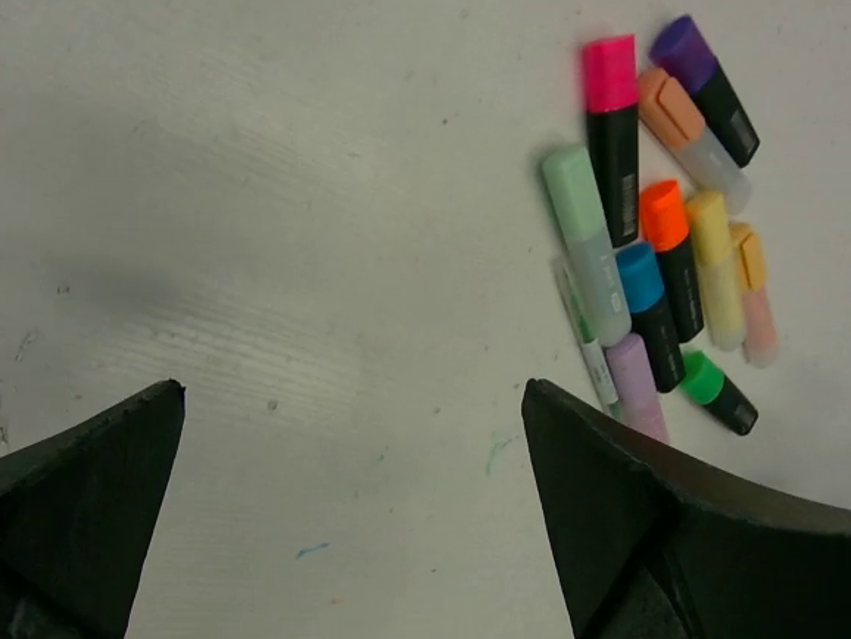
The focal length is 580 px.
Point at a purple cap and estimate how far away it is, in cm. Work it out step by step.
Location: (682, 52)
Edge pixels: (663, 30), (710, 77)
Size in pixels = sqrt((710 - 663)^2 + (77 - 30)^2) = 66 px
Real size: about 3.5 cm
Distance from the camera = focal length * real size / size in pixels = 580 * 3.5 / 66 = 30.8 cm
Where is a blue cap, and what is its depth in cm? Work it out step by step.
Location: (639, 270)
Edge pixels: (632, 245), (649, 308)
Size in pixels = sqrt((649 - 632)^2 + (308 - 245)^2) = 65 px
Real size: about 3.7 cm
Distance from the camera = focal length * real size / size in pixels = 580 * 3.7 / 65 = 33.0 cm
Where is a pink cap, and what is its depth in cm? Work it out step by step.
Location: (610, 74)
Edge pixels: (607, 39), (612, 109)
Size in pixels = sqrt((612 - 607)^2 + (109 - 39)^2) = 70 px
Real size: about 3.2 cm
Distance from the camera = focal length * real size / size in pixels = 580 * 3.2 / 70 = 26.5 cm
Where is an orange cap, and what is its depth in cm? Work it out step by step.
Location: (666, 226)
Edge pixels: (656, 185), (670, 250)
Size in pixels = sqrt((670 - 656)^2 + (250 - 185)^2) = 66 px
Real size: about 3.7 cm
Distance from the camera = focal length * real size / size in pixels = 580 * 3.7 / 66 = 32.5 cm
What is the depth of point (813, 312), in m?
0.441
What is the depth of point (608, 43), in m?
0.265
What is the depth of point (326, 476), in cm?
26.5
